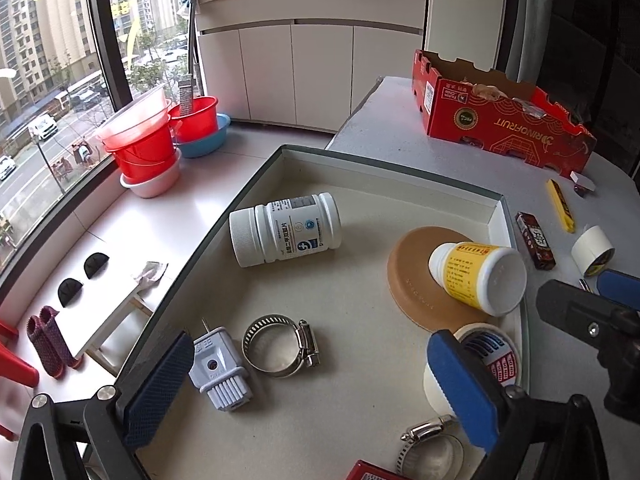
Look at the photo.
Would shifting the yellow-labelled bottle near (479,277) to the left, in the camera's view, reduce its clearance from the grey plug?
Answer: yes
Assuming the lens faces south, is the tape roll west or east of the grey plug?
Answer: west
Looking from the bottom of the picture upward, is the white pill bottle near (286,229) seen later than the grey plug?
Answer: yes
If this photo were rotated a full 360 degrees, would the tape roll end up to the left or right of the white pill bottle near (286,229)?
Answer: right
Would a block dropped immediately to the image-left of the yellow-labelled bottle near (479,277) crowd the space between the yellow-labelled bottle near (479,277) and the white pill bottle near (286,229)?
Answer: yes
